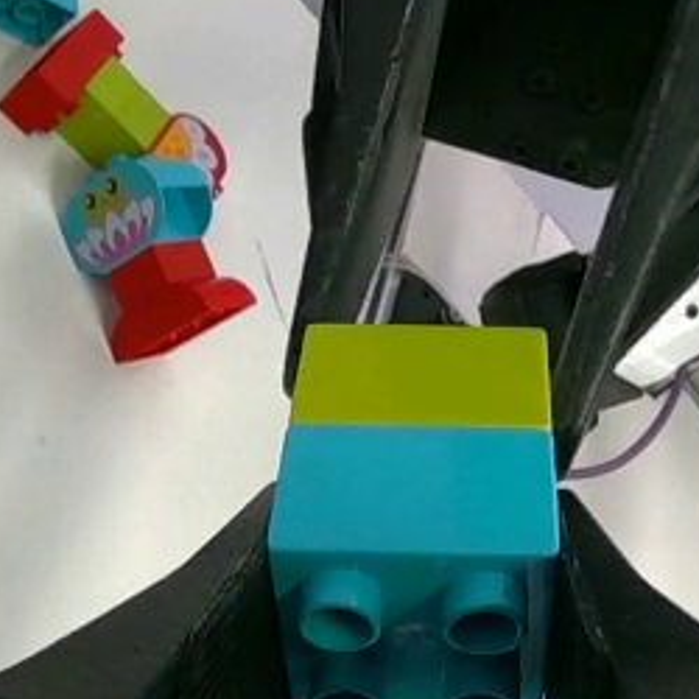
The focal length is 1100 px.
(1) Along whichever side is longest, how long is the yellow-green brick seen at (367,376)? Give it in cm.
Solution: 3.1
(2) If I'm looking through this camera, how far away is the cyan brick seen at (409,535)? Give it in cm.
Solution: 11.6
